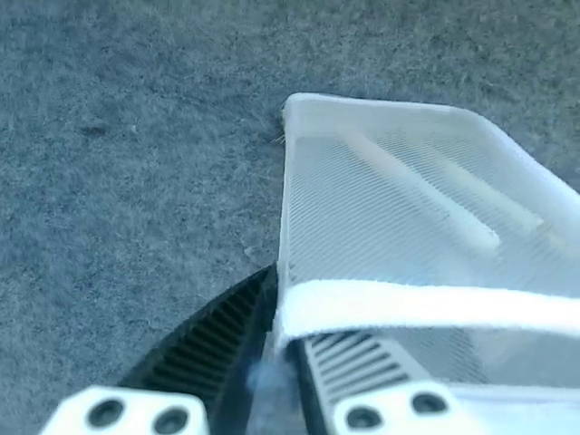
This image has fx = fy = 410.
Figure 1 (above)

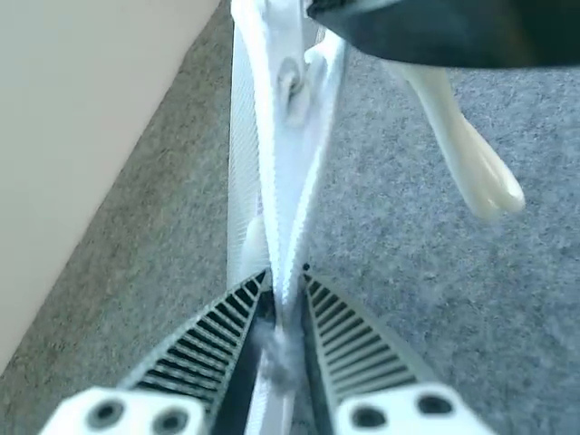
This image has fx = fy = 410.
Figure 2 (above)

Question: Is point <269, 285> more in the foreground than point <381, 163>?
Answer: Yep

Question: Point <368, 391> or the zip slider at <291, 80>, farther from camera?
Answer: The zip slider at <291, 80>

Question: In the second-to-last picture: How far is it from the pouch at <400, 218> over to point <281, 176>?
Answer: ~8.6 cm

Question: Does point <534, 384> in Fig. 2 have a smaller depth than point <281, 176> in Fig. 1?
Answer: Yep

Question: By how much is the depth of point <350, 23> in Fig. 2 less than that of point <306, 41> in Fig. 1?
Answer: 19.4 cm

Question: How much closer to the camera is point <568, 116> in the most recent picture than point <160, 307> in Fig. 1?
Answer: 5.1 cm

